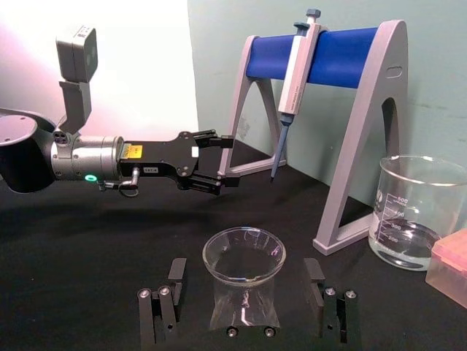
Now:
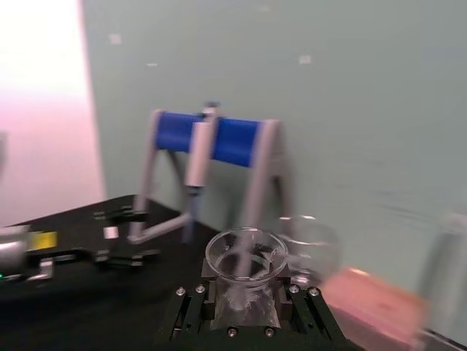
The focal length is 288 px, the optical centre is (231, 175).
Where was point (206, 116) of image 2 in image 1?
[304, 28]
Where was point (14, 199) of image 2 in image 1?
[124, 136]
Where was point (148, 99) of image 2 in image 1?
[243, 33]
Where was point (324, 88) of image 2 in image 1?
out of view
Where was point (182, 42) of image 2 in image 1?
out of view
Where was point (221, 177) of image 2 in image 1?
[317, 114]
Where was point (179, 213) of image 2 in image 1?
[268, 156]
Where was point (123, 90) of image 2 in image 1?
[219, 26]
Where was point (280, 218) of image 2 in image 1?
[385, 158]
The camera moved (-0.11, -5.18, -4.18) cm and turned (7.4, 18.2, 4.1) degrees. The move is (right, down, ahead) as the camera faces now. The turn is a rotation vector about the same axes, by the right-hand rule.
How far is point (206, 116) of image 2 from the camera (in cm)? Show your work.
Match in image 1: (304, 28)
Lens distortion: small
Without the rotation = (304, 28) rotated by (-7.4, -18.2, -4.1) degrees = (201, 74)
Parallax in y = 74 - 116 = -42 px
Pixels from centre = 74 - 175 = -101 px
Depth = (focal length * move down - pixels from centre * move ahead) / parallax = (288 * (-5.18) - (-101) * (-4.18)) / (-42) = (-1491.84 - 422.18) / (-42) = -1914.02 / (-42) = 45.6 cm
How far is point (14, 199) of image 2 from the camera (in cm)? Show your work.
Match in image 1: (124, 136)
Lens distortion: small
Without the rotation = (124, 136) rotated by (-7.4, -18.2, -4.1) degrees = (1, 183)
Parallax in y = 183 - 199 = -16 px
Pixels from centre = 183 - 175 = 8 px
Depth = (focal length * move down - pixels from centre * move ahead) / parallax = (288 * (-5.18) - 8 * (-4.18)) / (-16) = (-1491.84 - (-33.44)) / (-16) = -1458.4 / (-16) = 91.2 cm
